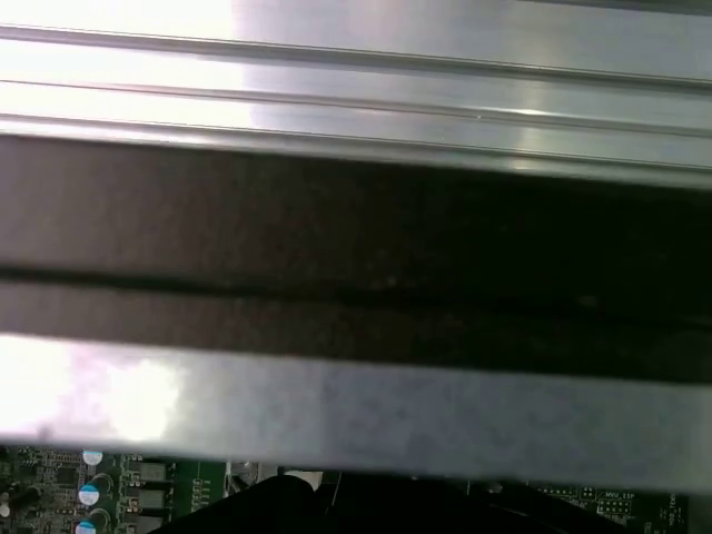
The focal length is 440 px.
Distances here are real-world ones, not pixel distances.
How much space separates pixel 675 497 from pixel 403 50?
0.220m

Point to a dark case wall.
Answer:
(356, 256)

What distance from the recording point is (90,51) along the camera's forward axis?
0.634 ft

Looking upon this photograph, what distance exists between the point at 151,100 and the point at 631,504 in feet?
0.873

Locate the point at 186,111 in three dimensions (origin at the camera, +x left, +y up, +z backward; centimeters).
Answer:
(7.5, 7.2, -19.6)

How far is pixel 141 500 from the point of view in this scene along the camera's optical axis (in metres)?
0.169

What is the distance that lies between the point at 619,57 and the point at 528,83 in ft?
0.137

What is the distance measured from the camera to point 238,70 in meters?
0.195

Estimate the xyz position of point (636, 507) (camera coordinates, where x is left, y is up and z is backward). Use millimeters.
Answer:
(-115, -95, -177)

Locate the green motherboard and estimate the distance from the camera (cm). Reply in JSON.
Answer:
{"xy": [146, 488], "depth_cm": 17.0}

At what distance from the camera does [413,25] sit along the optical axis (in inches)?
7.65

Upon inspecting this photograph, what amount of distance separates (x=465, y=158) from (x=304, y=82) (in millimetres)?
80

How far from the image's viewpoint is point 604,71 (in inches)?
7.65

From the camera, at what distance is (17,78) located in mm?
193

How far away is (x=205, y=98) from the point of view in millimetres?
196

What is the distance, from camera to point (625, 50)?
195 millimetres
